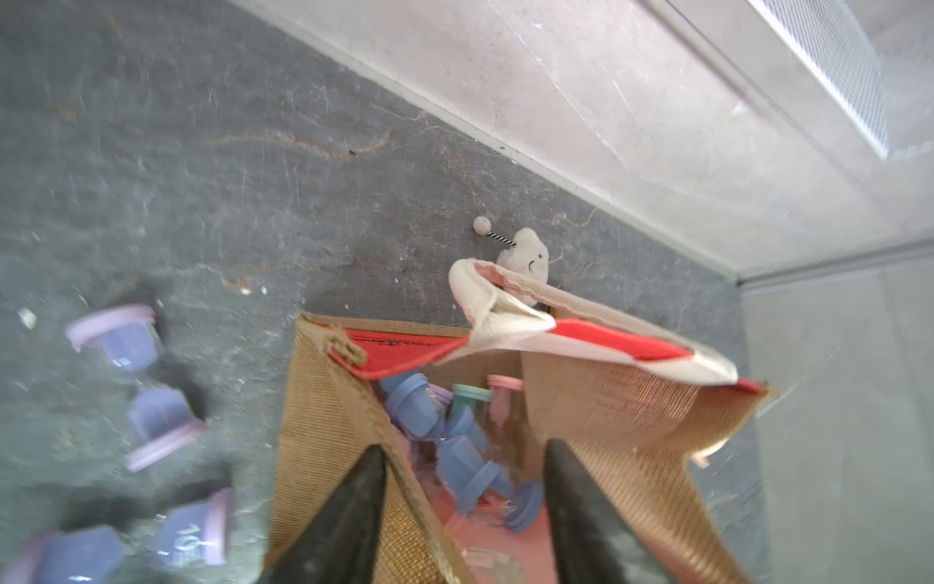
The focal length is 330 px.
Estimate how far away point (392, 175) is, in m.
0.38
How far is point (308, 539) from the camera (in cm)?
6.3
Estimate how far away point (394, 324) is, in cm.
34.5
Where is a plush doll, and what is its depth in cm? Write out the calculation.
Pixel: (523, 258)
Edge pixels: (475, 231), (548, 260)
Span in the image = √((548 - 475)² + (260 - 231)²) = 79 px
Real span ≈ 9.9 cm
Distance = focal length · real span / span in the image = 330 · 9.9 / 79 = 41.4 cm
